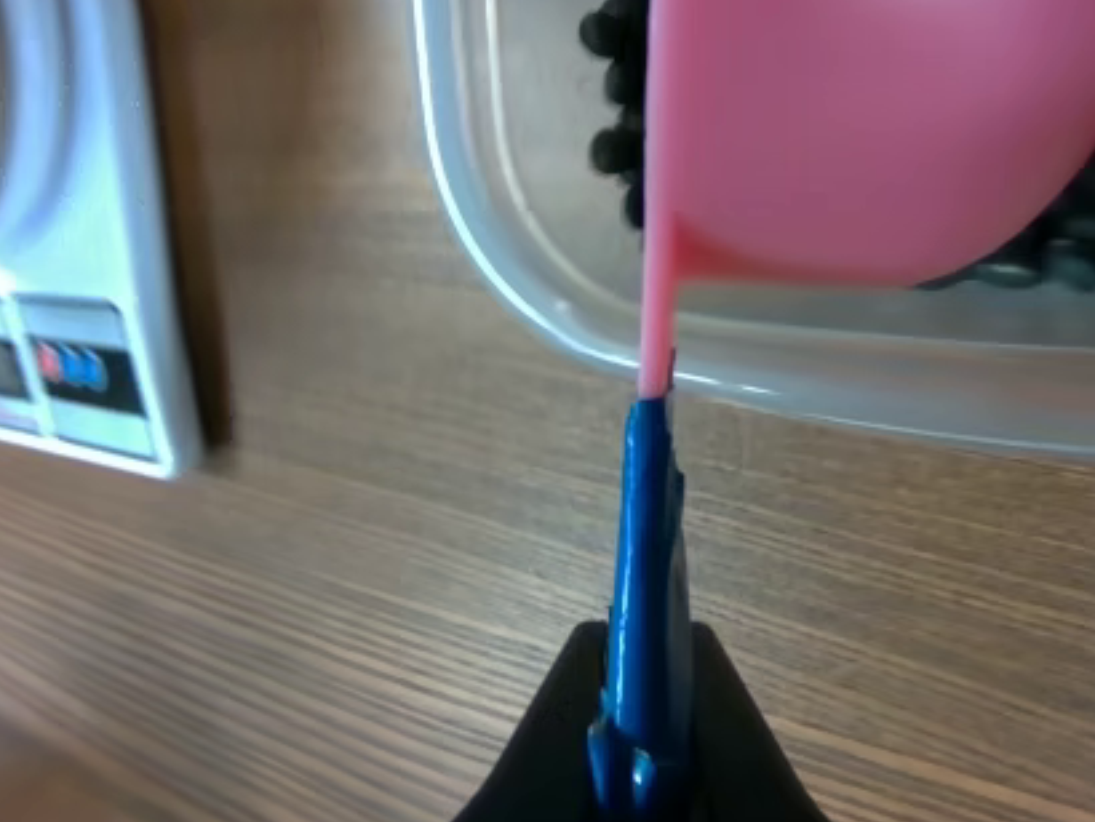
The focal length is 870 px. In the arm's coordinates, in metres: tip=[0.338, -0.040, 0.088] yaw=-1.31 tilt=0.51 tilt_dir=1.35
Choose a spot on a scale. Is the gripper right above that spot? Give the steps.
Scale: pixel (44, 294)
Spot straight below the gripper: (864, 429)
Gap right in the image ~ -0.273 m
Gap up in the image ~ 0.013 m
Image right, in the arm's axes = (cos(yaw), sin(yaw)) = (cos(-1.31), sin(-1.31)) = (0.258, -0.966)
Image up, in the arm's axes = (-sin(yaw), cos(yaw)) = (0.966, 0.258)
Move = gap right * image right + gap up * image up = -0.273 * (0.258, -0.966) + 0.013 * (0.966, 0.258) = (-0.058, 0.267) m
Goal = tip + move = (0.338, -0.040) + (-0.058, 0.267) = (0.280, 0.227) m
Length of the move = sqrt((-0.058)**2 + 0.267**2) = 0.273 m
Lined up (within 0.02 m)? 0.273 >= 0.02, so no
